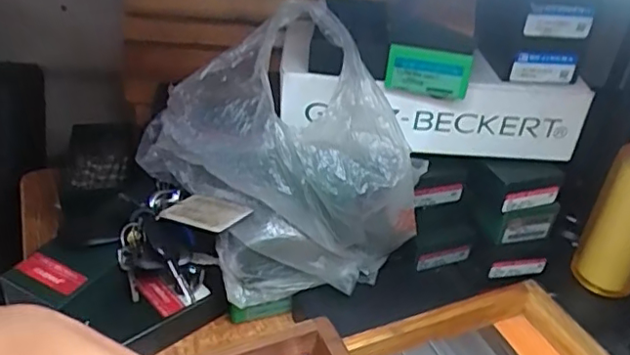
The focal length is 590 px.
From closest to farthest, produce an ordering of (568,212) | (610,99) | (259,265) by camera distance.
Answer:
(259,265) → (610,99) → (568,212)

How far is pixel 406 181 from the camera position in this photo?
41.5cm

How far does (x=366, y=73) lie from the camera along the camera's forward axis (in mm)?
423

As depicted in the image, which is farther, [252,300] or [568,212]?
[568,212]

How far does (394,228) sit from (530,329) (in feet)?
0.537

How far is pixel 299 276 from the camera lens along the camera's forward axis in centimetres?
46.5

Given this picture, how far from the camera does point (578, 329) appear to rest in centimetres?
47.5

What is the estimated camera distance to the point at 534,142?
480 mm

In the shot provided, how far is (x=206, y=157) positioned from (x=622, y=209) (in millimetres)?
338

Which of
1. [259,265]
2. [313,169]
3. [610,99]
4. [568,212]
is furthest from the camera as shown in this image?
[568,212]

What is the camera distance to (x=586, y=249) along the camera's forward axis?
20.47 inches

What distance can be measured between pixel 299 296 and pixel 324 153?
139 mm

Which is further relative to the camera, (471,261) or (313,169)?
(471,261)

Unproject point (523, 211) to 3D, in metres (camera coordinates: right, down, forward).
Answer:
(0.175, 0.029, 0.494)

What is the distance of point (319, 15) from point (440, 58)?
0.302ft

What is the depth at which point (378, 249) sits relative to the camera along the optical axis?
0.480 metres

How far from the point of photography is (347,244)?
1.479ft

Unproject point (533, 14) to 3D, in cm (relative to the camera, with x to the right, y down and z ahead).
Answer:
(15.9, -11.8, 42.6)

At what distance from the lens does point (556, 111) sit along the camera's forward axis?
470 millimetres

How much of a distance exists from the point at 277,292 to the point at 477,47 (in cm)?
24.2

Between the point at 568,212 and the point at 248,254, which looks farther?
the point at 568,212

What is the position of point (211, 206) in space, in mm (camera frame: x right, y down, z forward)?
(-80, 23, 459)

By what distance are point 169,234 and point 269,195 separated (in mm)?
93
